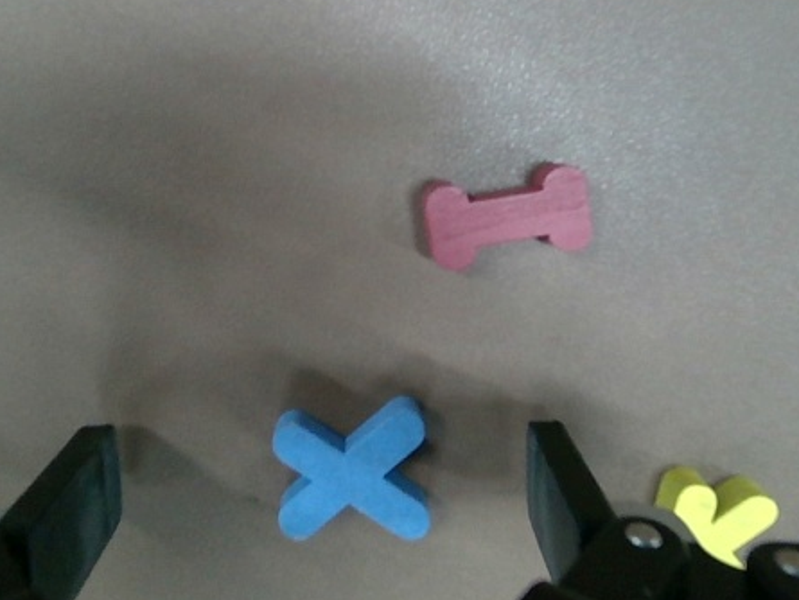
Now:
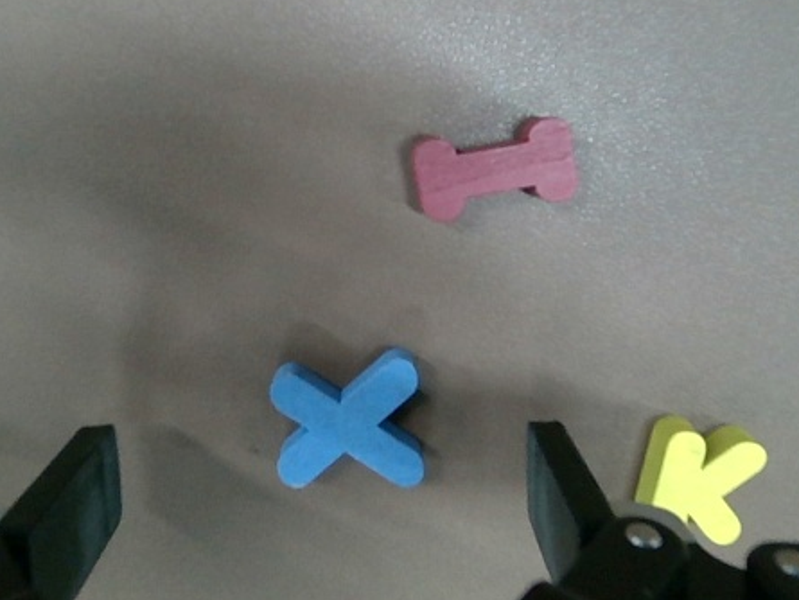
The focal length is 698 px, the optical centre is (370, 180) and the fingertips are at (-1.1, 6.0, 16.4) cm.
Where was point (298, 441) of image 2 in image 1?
[301, 491]
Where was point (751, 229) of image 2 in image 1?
[764, 278]
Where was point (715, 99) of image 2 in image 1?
[730, 147]
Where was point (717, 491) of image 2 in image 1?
[727, 545]
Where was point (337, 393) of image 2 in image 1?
[341, 442]
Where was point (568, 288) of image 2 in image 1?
[578, 336]
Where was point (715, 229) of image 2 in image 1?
[728, 278]
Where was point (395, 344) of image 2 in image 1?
[401, 391]
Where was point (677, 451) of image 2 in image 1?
[687, 505]
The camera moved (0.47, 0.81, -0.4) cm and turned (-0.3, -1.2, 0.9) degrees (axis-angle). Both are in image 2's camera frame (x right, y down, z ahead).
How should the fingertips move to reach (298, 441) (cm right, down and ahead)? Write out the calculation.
Match in image 1: (301, 491)
Lens distortion: small
Without the rotation = (301, 491) rotated by (0.3, 1.2, -0.9) degrees = (321, 487)
Disparity in y = 487 − 441 = 46 px
Pixels from centre = 487 − 180 = 307 px
Depth = (focal length × move down − pixels from centre × move ahead) / disparity = (698 × 0.81 − 307 × (-0.4)) / 46 = (565.38 − (-122.8)) / 46 = 688.18 / 46 = 15.0 cm
Right of the camera = (x − centre x) × depth / focal length = (298 − 370) × 15.0 / 698 = -1.5 cm
Down from the camera = (y − centre y) × depth / focal length = (441 − 180) × 15.0 / 698 = 5.6 cm
From the fingertips = (right, down, depth) − fingertips = (-1.5, 5.6, 15.0) − (-1.1, 6.0, 16.4) = (-0.4, -0.4, -1.4) cm
Would the fingertips close on that exact spot? yes
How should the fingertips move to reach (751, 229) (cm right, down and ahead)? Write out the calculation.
Match in image 1: (764, 278)
Lens distortion: small
Without the rotation = (764, 278) rotated by (0.3, 1.2, -0.9) degrees = (785, 269)
Disparity in y = 269 − 229 = 40 px
Pixels from centre = 269 − 180 = 89 px
Depth = (focal length × move down − pixels from centre × move ahead) / disparity = (698 × 0.81 − 89 × (-0.4)) / 40 = (565.38 − (-35.6)) / 40 = 600.98 / 40 = 15.0 cm
Right of the camera = (x − centre x) × depth / focal length = (751 − 370) × 15.0 / 698 = 8.2 cm
Down from the camera = (y − centre y) × depth / focal length = (229 − 180) × 15.0 / 698 = 1.1 cm
From the fingertips = (right, down, depth) − fingertips = (8.2, 1.1, 15.0) − (-1.1, 6.0, 16.4) = (9.3, -4.9, -1.4) cm
Would the fingertips close on that exact spot? no
